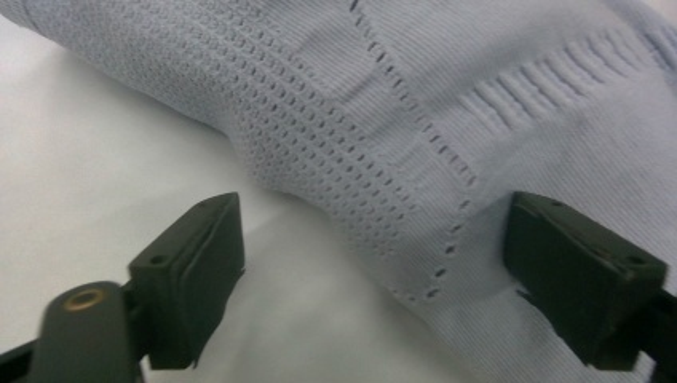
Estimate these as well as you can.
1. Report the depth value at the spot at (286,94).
Its depth is about 93 mm.
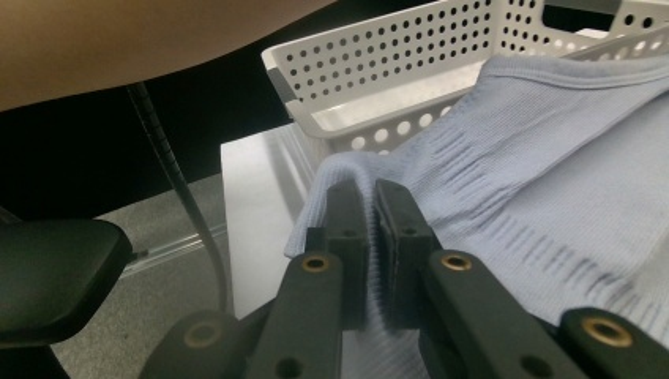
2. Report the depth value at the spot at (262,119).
Its depth is about 1414 mm.
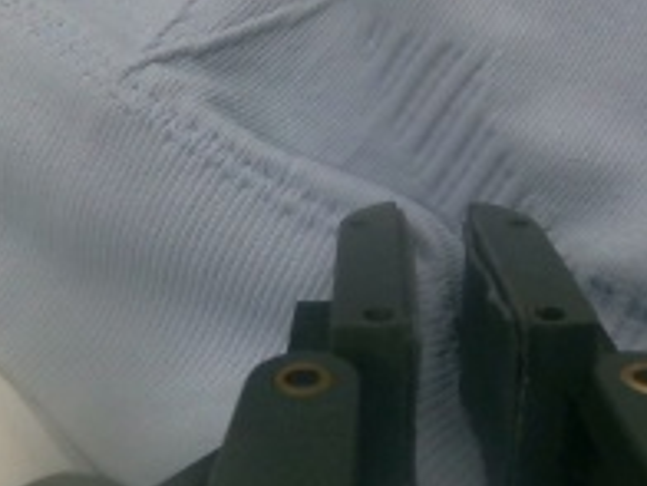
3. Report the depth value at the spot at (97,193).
Its depth is about 127 mm.
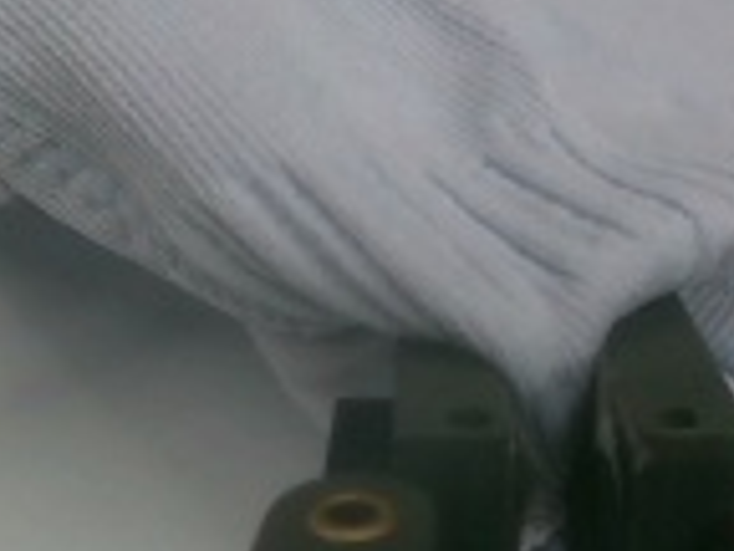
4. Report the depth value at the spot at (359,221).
Its depth is about 95 mm.
